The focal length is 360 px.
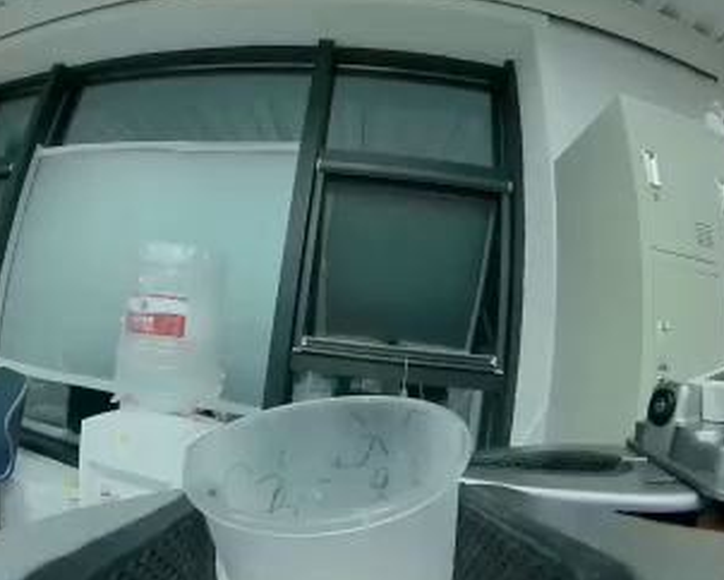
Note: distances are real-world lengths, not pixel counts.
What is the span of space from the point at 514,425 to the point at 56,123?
2877mm

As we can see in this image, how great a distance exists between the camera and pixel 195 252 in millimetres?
855

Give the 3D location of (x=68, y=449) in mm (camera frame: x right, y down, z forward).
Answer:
(-1419, 767, 1339)

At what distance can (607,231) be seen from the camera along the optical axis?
0.890m

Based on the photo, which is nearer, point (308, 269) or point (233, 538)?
point (233, 538)

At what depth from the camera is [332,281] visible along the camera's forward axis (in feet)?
5.293

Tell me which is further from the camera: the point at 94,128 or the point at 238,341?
the point at 94,128

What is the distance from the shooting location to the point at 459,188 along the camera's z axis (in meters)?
1.523

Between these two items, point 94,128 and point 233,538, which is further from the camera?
point 94,128

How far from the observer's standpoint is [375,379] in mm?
1364

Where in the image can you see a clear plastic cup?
(336, 574)

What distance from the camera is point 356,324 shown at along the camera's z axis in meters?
1.610

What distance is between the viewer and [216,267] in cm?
90.8

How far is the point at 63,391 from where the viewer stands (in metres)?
1.486

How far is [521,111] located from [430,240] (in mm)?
749

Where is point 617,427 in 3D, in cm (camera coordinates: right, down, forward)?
(61.0, 31.6, 73.5)

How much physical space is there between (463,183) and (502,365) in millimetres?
761

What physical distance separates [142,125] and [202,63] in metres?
0.473
